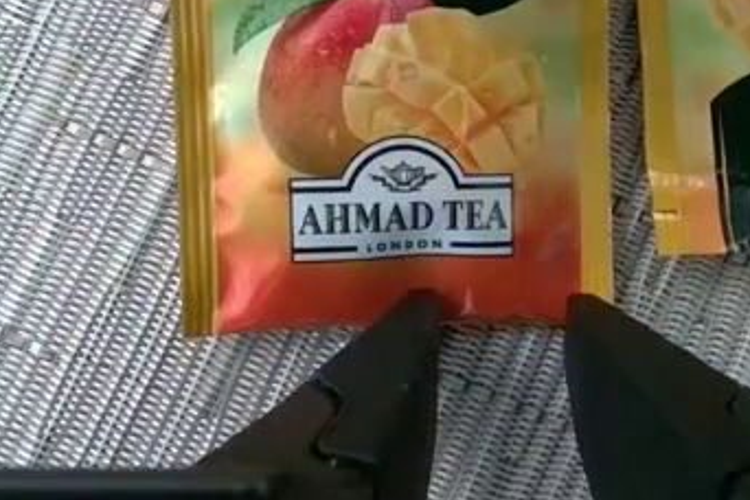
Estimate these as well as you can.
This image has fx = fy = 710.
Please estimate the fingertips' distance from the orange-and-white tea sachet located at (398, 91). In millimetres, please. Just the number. 41
